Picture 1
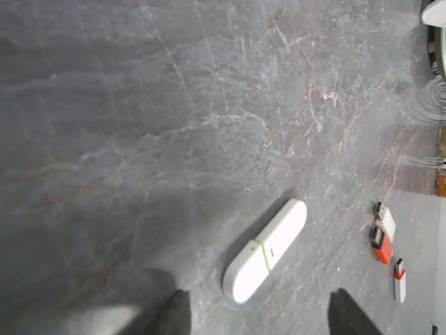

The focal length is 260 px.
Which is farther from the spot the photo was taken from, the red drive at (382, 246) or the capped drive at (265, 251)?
The red drive.

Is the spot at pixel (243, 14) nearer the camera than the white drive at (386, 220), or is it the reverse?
The spot at pixel (243, 14).

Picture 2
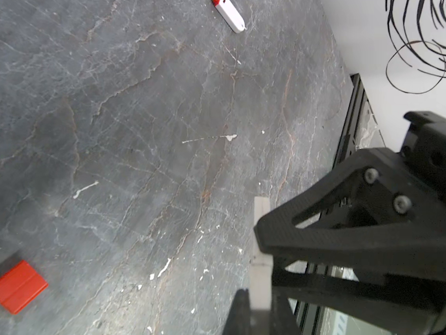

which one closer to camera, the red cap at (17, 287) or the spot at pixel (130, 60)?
The red cap at (17, 287).

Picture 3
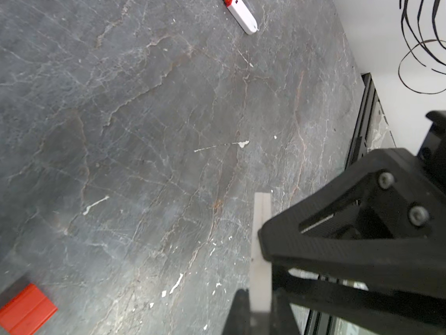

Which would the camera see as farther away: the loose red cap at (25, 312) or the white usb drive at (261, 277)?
The loose red cap.

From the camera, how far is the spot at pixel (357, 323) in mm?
107 mm.

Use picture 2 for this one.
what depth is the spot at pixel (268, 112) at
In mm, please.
314 mm.

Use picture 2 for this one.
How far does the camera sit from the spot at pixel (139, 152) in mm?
197 mm.

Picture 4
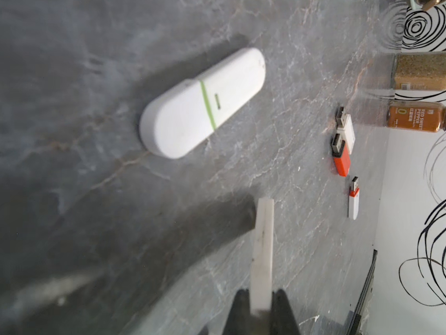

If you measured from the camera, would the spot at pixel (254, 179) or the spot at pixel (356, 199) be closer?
The spot at pixel (254, 179).

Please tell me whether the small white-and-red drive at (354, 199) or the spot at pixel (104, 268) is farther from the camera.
The small white-and-red drive at (354, 199).

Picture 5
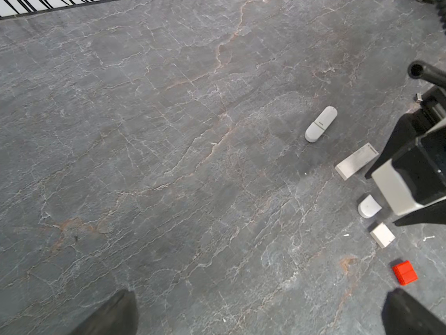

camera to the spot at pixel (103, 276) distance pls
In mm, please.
241 mm.

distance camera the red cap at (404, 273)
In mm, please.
234 mm.

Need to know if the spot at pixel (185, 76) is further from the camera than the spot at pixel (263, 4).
No.

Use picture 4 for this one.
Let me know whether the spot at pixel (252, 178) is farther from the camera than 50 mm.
Yes.

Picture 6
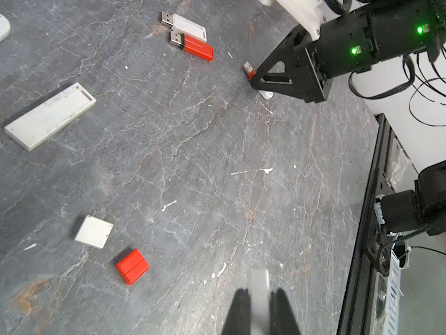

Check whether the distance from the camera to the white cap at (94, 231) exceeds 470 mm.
No.

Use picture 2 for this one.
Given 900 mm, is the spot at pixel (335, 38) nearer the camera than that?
Yes.

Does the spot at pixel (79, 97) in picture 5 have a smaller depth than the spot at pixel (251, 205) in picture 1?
No.

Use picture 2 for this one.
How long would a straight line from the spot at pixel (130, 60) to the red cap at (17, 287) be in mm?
141 mm.

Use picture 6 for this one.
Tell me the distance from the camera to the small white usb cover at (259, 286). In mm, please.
100 mm.

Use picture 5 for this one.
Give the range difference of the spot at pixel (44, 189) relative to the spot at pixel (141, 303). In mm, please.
40 mm.

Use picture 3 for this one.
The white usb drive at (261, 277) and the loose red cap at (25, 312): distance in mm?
109 mm.

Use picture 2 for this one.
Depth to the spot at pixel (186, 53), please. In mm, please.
238 mm.

